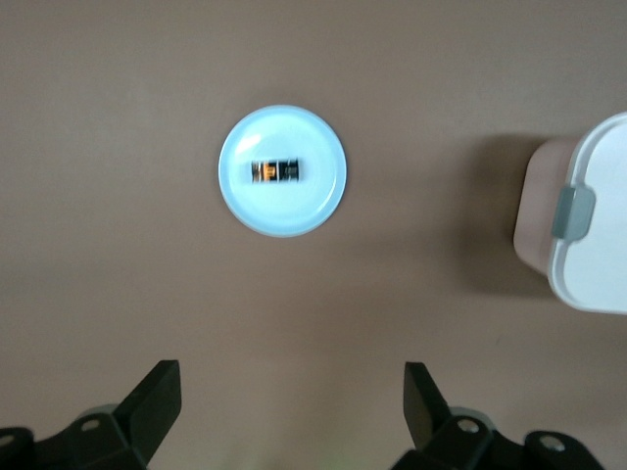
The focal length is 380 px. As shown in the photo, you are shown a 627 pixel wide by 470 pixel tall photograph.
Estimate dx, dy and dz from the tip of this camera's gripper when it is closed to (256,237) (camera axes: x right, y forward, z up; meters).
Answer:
(-0.083, 0.424, 0.065)

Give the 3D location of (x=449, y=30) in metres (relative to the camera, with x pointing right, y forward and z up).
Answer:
(0.189, 0.536, 0.297)

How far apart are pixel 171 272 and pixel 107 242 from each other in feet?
0.351

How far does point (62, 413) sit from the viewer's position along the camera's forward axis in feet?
2.093

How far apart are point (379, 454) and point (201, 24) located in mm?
757

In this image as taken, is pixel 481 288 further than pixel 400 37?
Yes

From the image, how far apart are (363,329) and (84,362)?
464 mm

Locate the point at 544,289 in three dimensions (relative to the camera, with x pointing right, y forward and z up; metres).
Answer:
(0.379, 0.627, -0.083)

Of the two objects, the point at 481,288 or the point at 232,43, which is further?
the point at 481,288

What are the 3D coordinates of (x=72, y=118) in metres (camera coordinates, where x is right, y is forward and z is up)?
(-0.349, 0.540, 0.173)

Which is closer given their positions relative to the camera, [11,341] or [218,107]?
[218,107]

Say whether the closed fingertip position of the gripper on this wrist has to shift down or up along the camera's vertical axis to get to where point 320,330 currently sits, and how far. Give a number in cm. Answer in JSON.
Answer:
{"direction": "down", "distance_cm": 8.8}

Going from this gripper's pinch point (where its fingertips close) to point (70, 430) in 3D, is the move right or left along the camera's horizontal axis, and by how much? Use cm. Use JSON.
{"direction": "left", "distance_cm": 5.8}

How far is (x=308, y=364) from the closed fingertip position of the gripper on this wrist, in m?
0.497

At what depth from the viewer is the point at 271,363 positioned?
2.082 ft

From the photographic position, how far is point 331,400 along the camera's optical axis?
2.147 feet

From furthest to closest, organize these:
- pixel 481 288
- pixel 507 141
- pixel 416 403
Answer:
pixel 481 288
pixel 507 141
pixel 416 403

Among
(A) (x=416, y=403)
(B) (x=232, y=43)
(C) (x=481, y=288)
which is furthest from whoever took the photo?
(C) (x=481, y=288)

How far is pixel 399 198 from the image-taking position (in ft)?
1.918

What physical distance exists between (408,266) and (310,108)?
28.8 cm

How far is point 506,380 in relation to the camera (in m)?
0.661

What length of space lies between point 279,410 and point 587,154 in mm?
587

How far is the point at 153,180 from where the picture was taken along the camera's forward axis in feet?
1.847

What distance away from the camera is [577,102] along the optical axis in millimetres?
564

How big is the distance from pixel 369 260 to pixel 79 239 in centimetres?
44.9

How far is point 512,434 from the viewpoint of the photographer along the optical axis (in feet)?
2.248

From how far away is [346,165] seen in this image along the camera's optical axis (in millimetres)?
561
